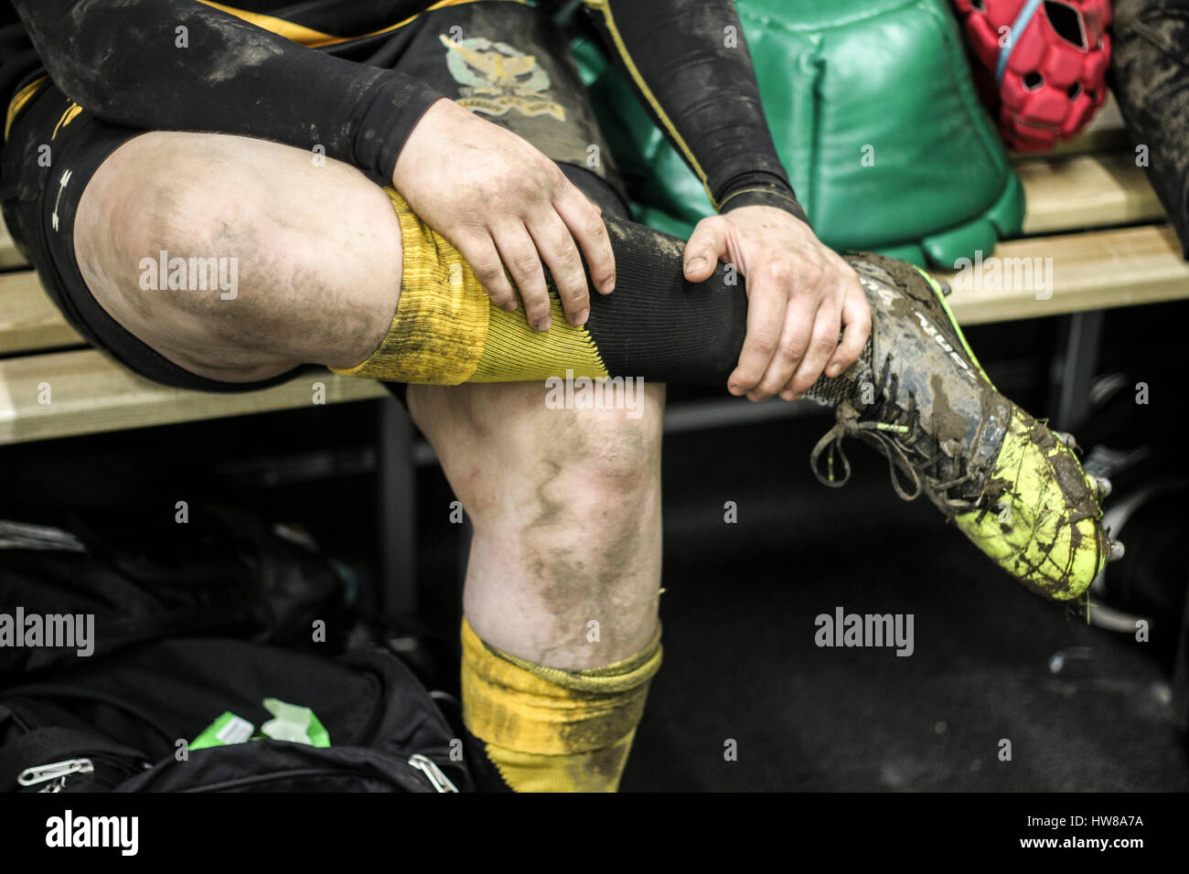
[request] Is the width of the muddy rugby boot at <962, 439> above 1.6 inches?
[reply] Yes.
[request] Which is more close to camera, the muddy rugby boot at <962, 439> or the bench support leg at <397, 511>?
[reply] muddy rugby boot
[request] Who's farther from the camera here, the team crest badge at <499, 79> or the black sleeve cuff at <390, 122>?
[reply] team crest badge
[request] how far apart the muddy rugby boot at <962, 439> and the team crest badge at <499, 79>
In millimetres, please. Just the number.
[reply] 414
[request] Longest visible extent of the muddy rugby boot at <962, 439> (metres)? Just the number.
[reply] 0.281
